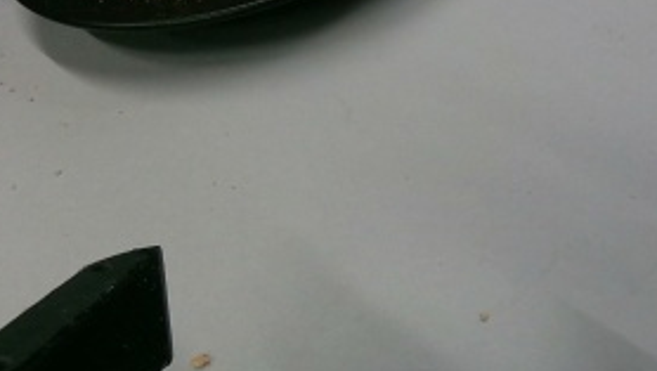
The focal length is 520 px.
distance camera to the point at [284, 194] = 15 centimetres
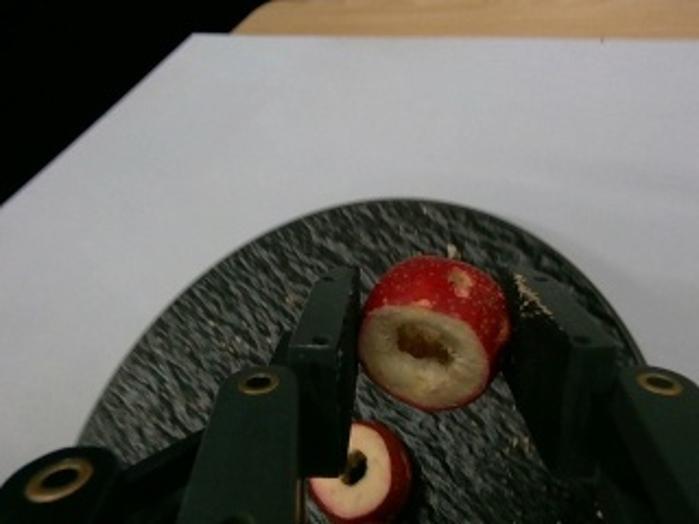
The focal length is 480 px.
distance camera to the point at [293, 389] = 7 centimetres
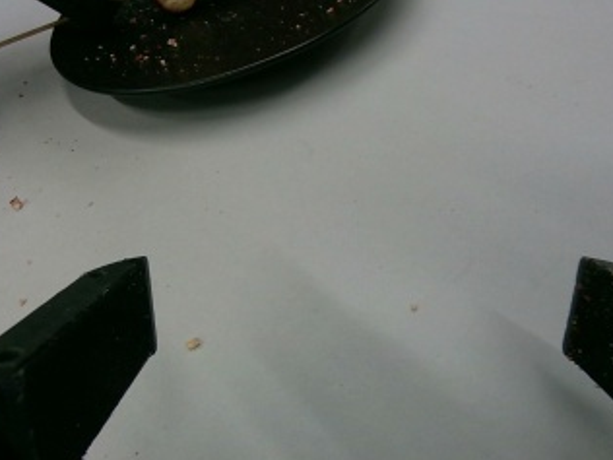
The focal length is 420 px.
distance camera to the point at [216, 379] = 12 centimetres
